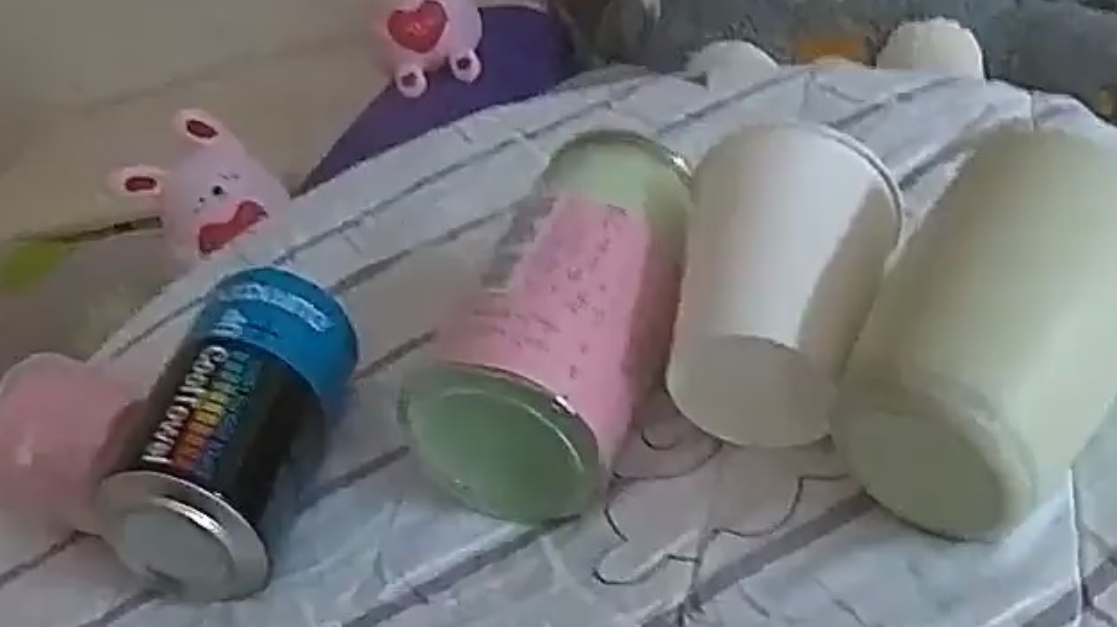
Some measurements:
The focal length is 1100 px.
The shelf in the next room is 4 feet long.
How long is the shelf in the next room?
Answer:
The shelf in the next room is 4 feet long.
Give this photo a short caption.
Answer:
Containers lying on a striped cloth
Of the blue-and-black can near (228, 435) and the pale green cup near (994, 335), which is a longer way from the camera? Use a full sentence.
Answer:
Seen from the camera, of the blue-and-black can near (228, 435) and the pale green cup near (994, 335) the further one is the blue-and-black can.
how wide would u say the pink-and-green can near (551, 353) is
Use a full sentence.
Answer:
The real-world width of the pink-and-green can near (551, 353) is close to 6.0 centimetres.
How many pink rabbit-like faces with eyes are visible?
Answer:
One
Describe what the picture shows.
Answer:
Several cans and cup-like containers lie on their sides on a pale cloth with grey stripes, with pink toy-like objects nearby.
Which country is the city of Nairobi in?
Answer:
Nairobi is in Kenya.
Which has the lower depth value, the pink cup near (54, 435) or the white cup near (777, 289)? Use a full sentence.
Answer:
Of the pink cup near (54, 435) and the white cup near (777, 289), the lower depth value goes to the white cup.
